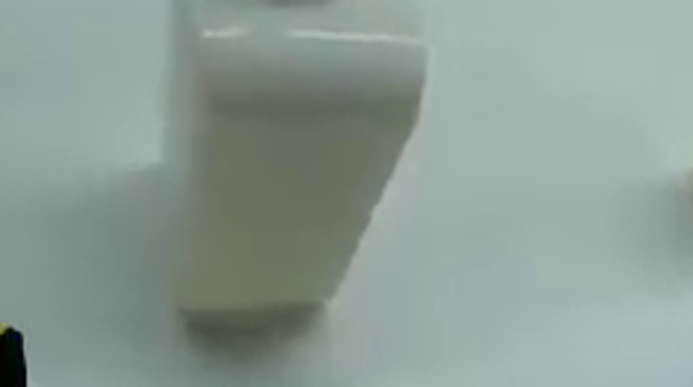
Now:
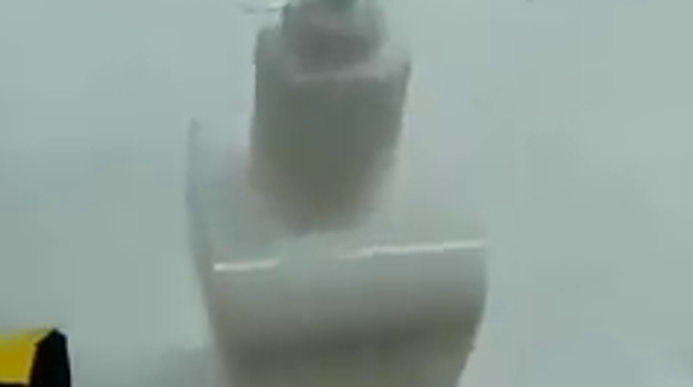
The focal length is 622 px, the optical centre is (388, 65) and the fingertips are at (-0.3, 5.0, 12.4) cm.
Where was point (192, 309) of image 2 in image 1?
[151, 119]
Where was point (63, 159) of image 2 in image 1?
[16, 1]
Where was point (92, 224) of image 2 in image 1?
[43, 58]
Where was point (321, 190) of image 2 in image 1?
out of view
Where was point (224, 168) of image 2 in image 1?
out of view
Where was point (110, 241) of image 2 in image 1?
[59, 73]
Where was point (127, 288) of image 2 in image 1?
[81, 118]
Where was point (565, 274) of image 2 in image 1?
[477, 136]
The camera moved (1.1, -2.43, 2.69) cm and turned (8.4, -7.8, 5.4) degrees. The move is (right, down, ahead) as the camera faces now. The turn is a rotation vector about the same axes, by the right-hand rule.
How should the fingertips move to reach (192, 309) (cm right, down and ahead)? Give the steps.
Match in image 1: (151, 119)
Lens distortion: too large to triangulate
Depth ~ 24.0 cm
Right of the camera ~ -8.3 cm
Down from the camera ~ 10.4 cm
Offset = (right, down, depth) - fingertips = (-8.3, 10.4, 24.0) - (-0.3, 5.0, 12.4) = (-8.0, 5.4, 11.6) cm
Between the fingers? no
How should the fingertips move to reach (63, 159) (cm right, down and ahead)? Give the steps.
Match in image 1: (16, 1)
Lens distortion: too large to triangulate
Depth ~ 30.7 cm
Right of the camera ~ -18.0 cm
Down from the camera ~ 5.2 cm
Offset = (right, down, depth) - fingertips = (-18.0, 5.2, 30.7) - (-0.3, 5.0, 12.4) = (-17.7, 0.2, 18.3) cm
Between the fingers? no
